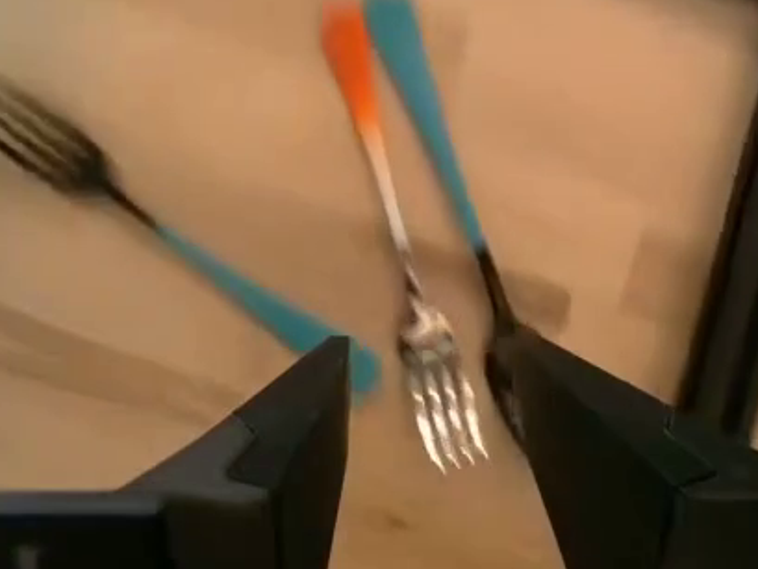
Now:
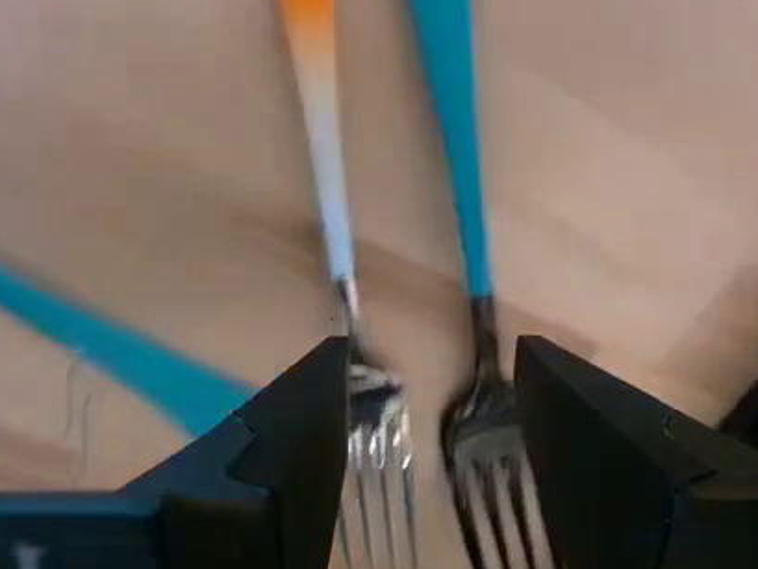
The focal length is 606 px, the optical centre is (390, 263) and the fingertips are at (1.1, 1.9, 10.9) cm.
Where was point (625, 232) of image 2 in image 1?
[563, 217]
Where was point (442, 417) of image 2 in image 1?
[484, 357]
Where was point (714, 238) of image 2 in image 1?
[617, 214]
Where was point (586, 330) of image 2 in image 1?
[559, 282]
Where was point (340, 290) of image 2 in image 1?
[403, 267]
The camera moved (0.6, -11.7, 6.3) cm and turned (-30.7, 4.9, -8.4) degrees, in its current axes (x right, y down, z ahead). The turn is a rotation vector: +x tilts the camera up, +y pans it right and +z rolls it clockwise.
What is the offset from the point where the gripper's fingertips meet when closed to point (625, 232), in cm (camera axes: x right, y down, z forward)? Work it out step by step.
In image 1: (563, 217)
Lens distortion: small
Corrected for the turn = (563, 217) rotated by (30.7, -4.9, 8.4) degrees = (568, -125)
Disparity in y = -125 - 232 = -357 px
Pixels from centre = -125 - 263 = -388 px
Depth = (focal length · move down - pixels from centre · move ahead) / disparity = (606 · (-11.7) - (-388) · 6.3) / (-357) = (-7090.2 - (-2444.4)) / (-357) = -4645.8 / (-357) = 13.0 cm
Right of the camera = (x - centre x) · depth / focal length = (625 - 390) · 13.0 / 606 = 5.0 cm
Down from the camera = (y - centre y) · depth / focal length = (232 - 263) · 13.0 / 606 = -0.7 cm
Offset = (right, down, depth) - fingertips = (5.0, -0.7, 13.0) - (1.1, 1.9, 10.9) = (3.9, -2.6, 2.1) cm
Between the fingers? no
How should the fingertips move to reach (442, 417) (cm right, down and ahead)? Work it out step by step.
In image 1: (484, 357)
Lens distortion: small
Corrected for the turn = (484, 357) rotated by (30.7, -4.9, 8.4) degrees = (444, 31)
Disparity in y = 31 - 417 = -386 px
Pixels from centre = 31 - 263 = -232 px
Depth = (focal length · move down - pixels from centre · move ahead) / disparity = (606 · (-11.7) - (-232) · 6.3) / (-386) = (-7090.2 - (-1461.6)) / (-386) = -5628.6 / (-386) = 14.6 cm
Right of the camera = (x - centre x) · depth / focal length = (442 - 390) · 14.6 / 606 = 1.3 cm
Down from the camera = (y - centre y) · depth / focal length = (417 - 263) · 14.6 / 606 = 3.7 cm
Offset = (right, down, depth) - fingertips = (1.3, 3.7, 14.6) - (1.1, 1.9, 10.9) = (0.2, 1.8, 3.7) cm
Between the fingers? no
